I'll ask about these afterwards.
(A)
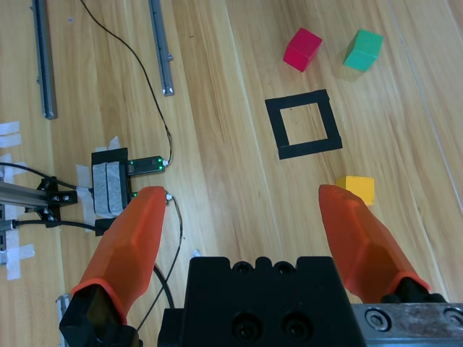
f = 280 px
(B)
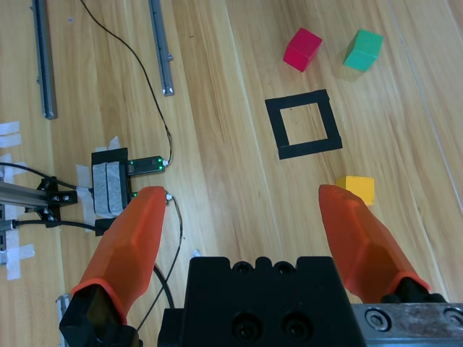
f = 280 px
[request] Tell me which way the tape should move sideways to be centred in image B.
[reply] right
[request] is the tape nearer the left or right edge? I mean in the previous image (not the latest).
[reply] left
